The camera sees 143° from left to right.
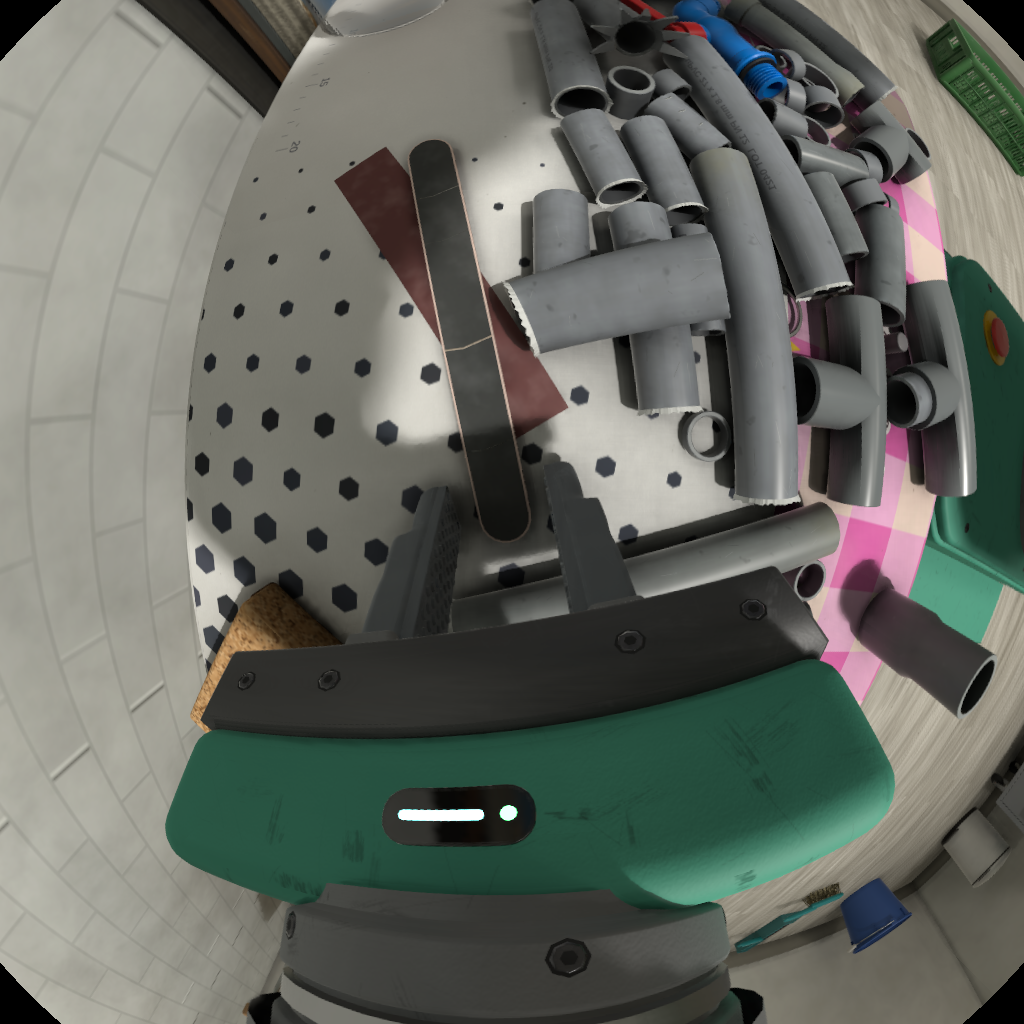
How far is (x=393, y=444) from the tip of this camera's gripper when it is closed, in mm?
47

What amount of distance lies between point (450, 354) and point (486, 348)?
13 millimetres

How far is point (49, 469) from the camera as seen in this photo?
0.177 meters

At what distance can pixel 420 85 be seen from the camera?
11.7cm

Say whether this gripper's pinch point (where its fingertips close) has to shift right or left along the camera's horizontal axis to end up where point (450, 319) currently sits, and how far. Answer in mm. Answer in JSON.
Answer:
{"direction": "left", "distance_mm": 19}

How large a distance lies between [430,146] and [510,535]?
170 mm

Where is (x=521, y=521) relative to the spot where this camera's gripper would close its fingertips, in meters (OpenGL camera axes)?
(0.008, -0.009, -0.002)

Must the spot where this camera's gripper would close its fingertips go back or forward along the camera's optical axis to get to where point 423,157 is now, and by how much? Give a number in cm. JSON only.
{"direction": "back", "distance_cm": 2.8}

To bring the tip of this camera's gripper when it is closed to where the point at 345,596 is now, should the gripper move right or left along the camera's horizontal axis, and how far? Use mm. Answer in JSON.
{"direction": "left", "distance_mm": 70}

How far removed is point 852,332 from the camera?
11.7 centimetres

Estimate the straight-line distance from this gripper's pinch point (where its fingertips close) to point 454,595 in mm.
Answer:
47

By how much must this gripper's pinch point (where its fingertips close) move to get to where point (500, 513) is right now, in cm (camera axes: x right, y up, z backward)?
(0.0, -0.6, -0.2)

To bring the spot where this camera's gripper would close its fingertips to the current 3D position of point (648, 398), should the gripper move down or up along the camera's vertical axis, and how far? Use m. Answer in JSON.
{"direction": "up", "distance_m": 0.033}

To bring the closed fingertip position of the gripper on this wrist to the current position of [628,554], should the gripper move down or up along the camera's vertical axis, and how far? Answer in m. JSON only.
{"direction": "down", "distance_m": 0.022}

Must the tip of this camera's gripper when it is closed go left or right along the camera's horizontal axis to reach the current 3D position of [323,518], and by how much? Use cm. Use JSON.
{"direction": "left", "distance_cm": 7.6}

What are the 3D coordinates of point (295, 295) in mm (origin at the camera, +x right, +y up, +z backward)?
(-93, 93, -143)

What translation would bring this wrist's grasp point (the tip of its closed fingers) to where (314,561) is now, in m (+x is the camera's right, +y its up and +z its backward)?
(-0.083, -0.027, -0.014)

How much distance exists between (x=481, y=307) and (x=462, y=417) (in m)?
0.042

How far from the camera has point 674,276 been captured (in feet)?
0.302

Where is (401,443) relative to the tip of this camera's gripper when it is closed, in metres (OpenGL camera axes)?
(-0.039, 0.021, -0.002)
